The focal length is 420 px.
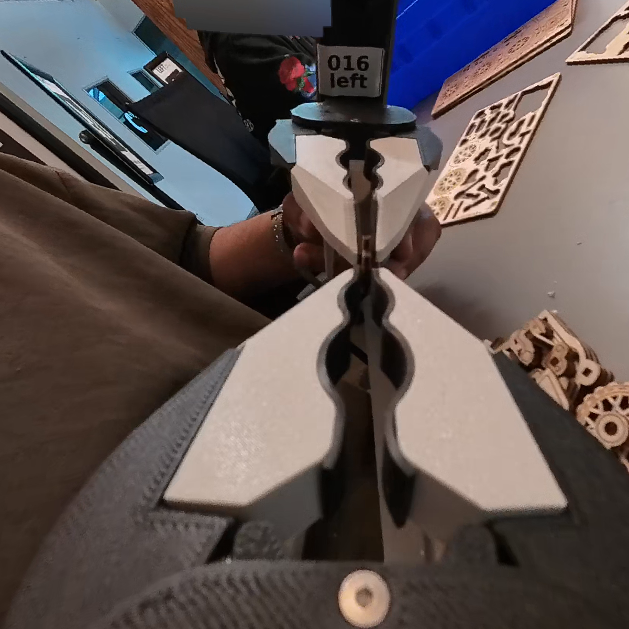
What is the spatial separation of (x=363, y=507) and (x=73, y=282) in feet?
0.74

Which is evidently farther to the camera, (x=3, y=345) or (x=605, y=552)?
(x=3, y=345)

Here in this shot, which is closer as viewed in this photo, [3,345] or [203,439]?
[203,439]

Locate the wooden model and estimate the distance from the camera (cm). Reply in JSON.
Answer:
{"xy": [594, 403], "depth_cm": 13.8}

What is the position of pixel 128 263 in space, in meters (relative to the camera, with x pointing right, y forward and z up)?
(-0.134, 0.331, 0.038)

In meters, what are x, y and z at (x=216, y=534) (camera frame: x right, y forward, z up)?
(-0.013, 0.063, -0.031)

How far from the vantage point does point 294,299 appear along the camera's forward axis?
17.67 inches

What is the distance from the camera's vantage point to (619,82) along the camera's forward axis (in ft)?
0.89

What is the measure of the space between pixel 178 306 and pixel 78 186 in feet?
0.51

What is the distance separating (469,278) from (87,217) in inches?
11.12

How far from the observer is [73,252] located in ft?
1.03

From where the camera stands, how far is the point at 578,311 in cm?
18.9

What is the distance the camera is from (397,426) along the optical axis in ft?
0.25

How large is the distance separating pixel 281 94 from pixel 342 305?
1.17 meters

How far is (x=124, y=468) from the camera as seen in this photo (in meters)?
0.07

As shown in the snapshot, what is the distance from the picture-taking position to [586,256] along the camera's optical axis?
0.20 metres

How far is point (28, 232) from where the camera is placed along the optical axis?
0.31 meters

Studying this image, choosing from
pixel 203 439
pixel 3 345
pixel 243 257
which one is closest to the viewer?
pixel 203 439
